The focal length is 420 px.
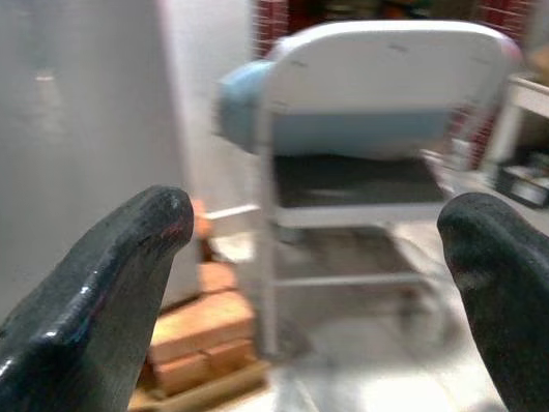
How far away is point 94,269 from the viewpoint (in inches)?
2.59

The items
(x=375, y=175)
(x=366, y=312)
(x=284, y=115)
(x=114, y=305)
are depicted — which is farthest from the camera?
(x=366, y=312)

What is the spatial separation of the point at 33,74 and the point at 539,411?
2.061ft

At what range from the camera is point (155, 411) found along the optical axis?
833 mm

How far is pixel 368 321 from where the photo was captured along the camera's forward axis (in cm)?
101.7

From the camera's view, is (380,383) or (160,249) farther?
(380,383)

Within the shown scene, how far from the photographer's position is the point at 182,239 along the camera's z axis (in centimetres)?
9.9

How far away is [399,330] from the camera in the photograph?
0.99m

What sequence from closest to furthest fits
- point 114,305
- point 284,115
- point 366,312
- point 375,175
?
point 114,305 → point 284,115 → point 375,175 → point 366,312

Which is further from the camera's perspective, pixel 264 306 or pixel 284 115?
pixel 264 306

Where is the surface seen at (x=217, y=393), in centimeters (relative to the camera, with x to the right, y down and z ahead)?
(-11.7, 38.3, 86.1)

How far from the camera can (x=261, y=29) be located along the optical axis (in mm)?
989

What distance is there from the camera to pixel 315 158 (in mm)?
909

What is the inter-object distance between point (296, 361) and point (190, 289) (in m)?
0.30

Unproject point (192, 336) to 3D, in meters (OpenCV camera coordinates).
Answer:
(-0.158, 0.251, 0.809)

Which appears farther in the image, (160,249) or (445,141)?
(445,141)

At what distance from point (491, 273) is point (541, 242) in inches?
0.43

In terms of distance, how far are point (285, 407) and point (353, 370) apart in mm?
169

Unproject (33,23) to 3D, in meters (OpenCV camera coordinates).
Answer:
(-0.301, -0.228, 0.516)

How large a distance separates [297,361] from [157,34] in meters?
0.72

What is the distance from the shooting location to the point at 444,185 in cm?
84.7

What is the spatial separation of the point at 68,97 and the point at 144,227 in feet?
1.91

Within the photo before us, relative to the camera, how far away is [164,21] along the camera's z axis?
23.14 inches
